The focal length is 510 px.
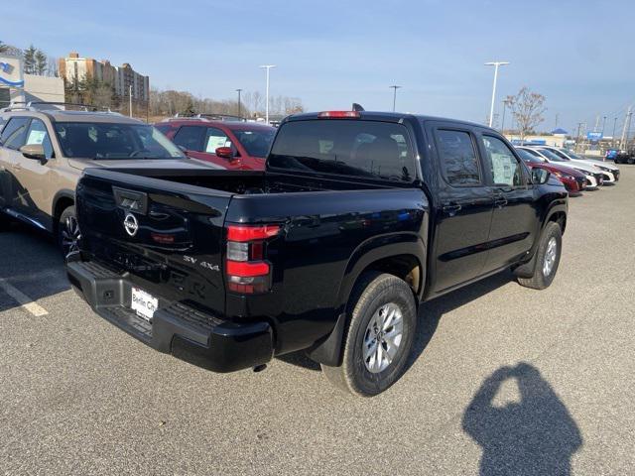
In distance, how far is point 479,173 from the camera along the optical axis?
14.4 feet

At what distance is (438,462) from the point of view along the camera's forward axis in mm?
2762

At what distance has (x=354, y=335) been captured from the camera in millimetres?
3133

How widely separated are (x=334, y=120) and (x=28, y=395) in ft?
9.72

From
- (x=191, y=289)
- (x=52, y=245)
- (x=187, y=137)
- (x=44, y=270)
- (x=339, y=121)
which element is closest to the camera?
(x=191, y=289)

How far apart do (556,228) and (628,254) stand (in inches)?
135

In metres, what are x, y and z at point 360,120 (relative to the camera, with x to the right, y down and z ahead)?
(0.34, -0.94, 4.03)

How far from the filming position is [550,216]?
5.88 metres

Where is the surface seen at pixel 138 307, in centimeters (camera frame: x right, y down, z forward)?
(-114, 44, 321)

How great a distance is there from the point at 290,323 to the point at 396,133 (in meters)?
1.82

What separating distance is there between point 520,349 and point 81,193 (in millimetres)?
3723

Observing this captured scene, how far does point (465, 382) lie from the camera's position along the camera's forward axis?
12.1ft

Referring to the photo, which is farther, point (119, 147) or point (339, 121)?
point (119, 147)

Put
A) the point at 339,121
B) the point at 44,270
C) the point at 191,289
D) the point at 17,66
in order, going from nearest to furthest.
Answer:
the point at 191,289 < the point at 339,121 < the point at 44,270 < the point at 17,66

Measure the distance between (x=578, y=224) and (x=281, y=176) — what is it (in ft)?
30.8

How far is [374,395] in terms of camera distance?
3396 mm

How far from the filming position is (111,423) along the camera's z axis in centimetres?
295

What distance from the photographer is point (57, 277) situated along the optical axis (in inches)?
215

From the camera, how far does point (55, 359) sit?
3.68m

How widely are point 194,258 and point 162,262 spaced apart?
34cm

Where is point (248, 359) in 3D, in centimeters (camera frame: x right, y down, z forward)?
(-35, 62, 260)

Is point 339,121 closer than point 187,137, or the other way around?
point 339,121

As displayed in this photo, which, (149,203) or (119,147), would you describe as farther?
(119,147)
